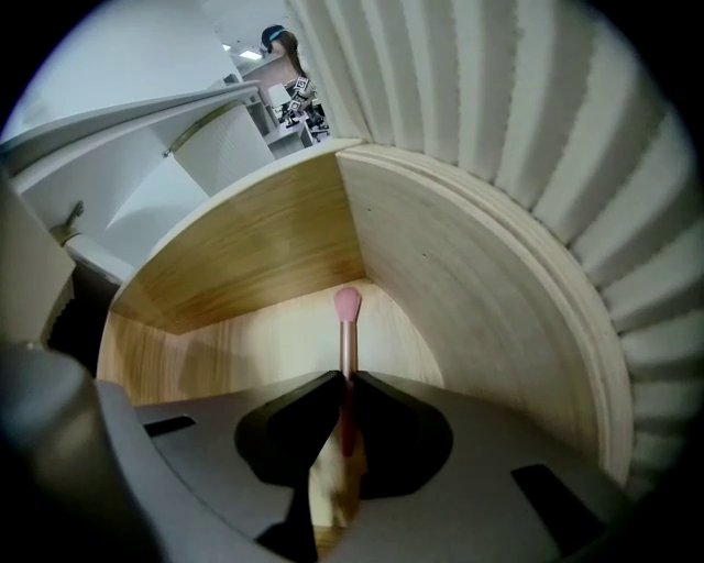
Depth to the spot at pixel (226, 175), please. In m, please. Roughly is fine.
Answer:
0.39
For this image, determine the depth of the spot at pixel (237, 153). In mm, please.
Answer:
360
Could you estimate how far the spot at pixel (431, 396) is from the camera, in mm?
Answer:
64
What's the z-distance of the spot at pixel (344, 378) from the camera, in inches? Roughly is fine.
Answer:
5
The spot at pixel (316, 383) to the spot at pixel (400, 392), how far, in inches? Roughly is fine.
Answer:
2
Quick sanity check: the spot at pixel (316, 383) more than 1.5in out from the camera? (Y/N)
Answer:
Y
